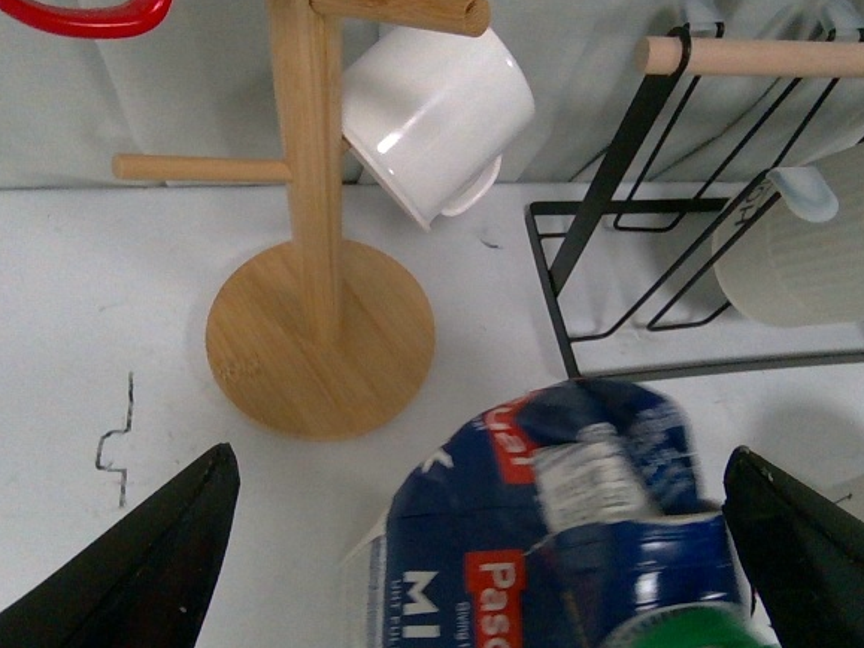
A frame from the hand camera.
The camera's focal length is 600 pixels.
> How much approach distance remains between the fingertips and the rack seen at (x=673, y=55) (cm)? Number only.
16.7
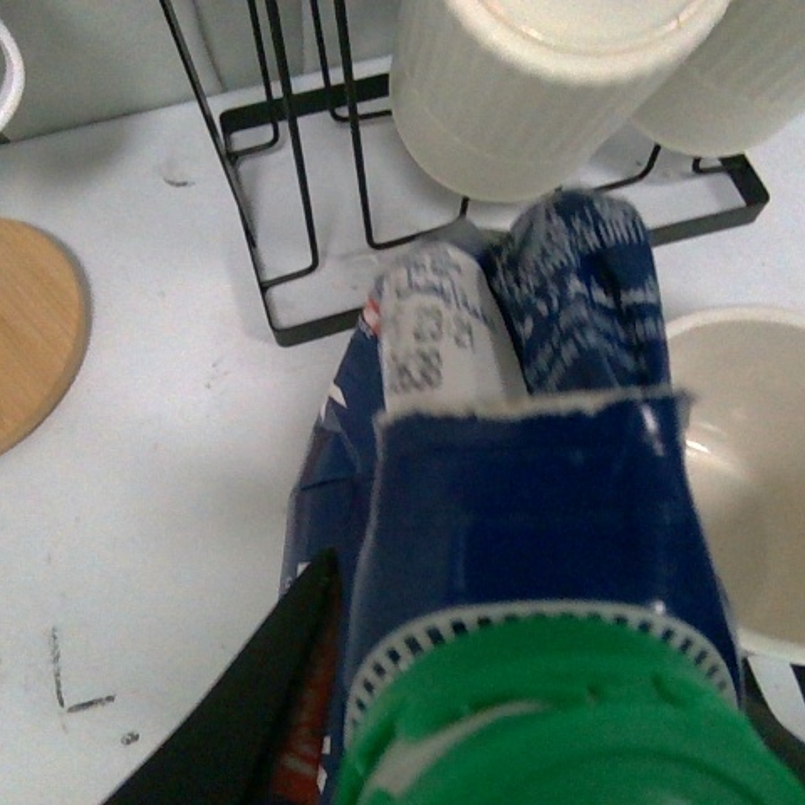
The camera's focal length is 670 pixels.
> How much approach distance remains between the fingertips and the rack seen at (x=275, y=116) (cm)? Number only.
27.4
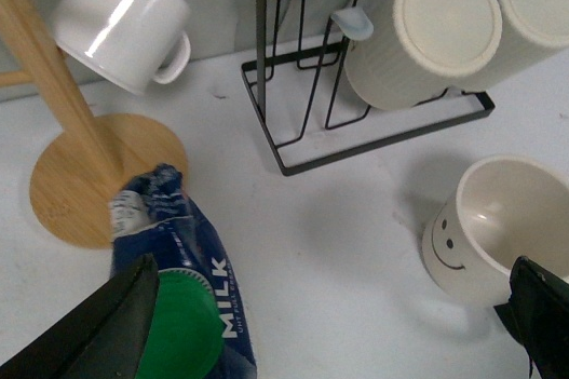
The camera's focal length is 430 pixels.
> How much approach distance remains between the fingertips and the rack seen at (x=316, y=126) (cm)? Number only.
29.5
